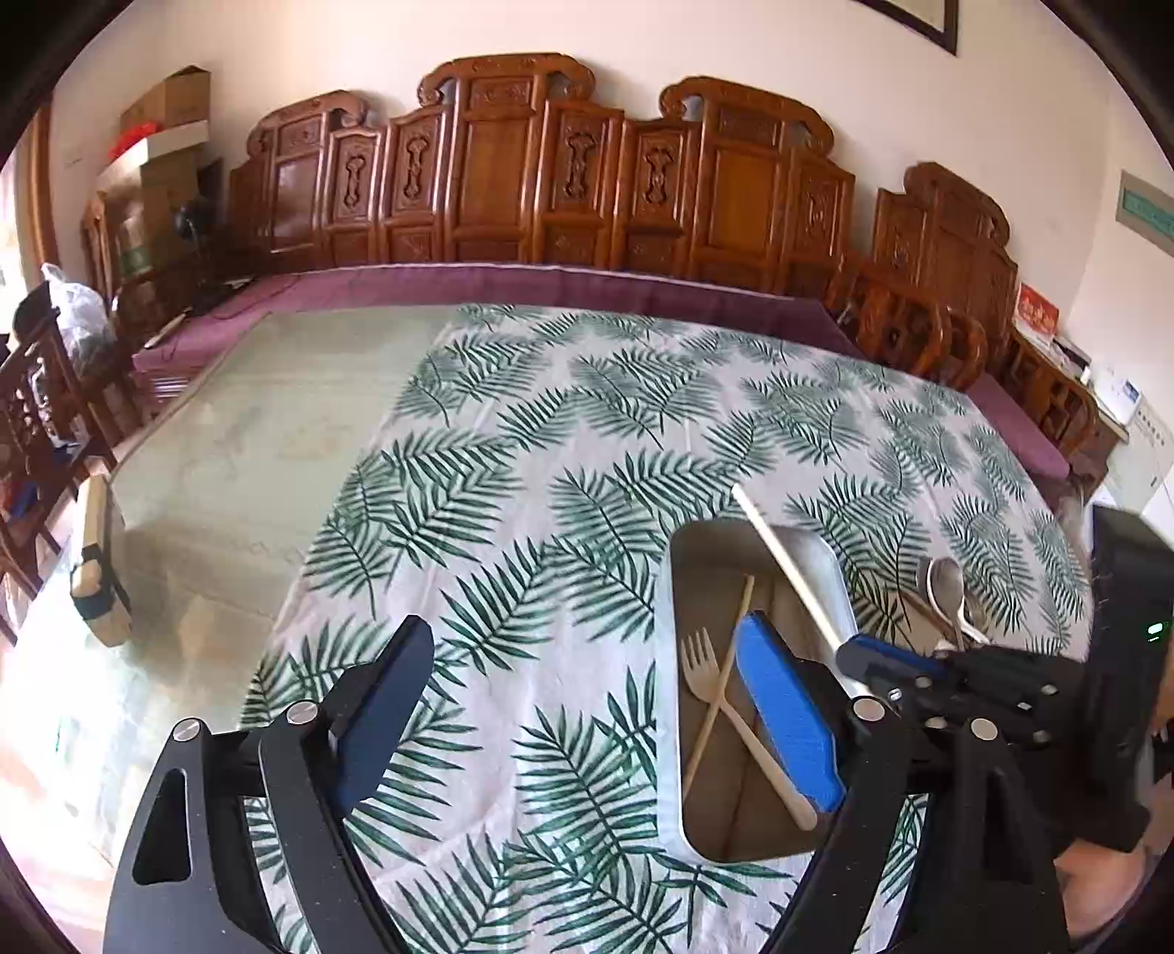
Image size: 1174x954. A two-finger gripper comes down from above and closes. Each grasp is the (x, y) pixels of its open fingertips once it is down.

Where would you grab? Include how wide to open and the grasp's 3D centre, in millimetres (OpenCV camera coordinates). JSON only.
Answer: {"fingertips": [[632, 577], [683, 613]], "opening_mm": 40, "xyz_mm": [45, 60, 278]}

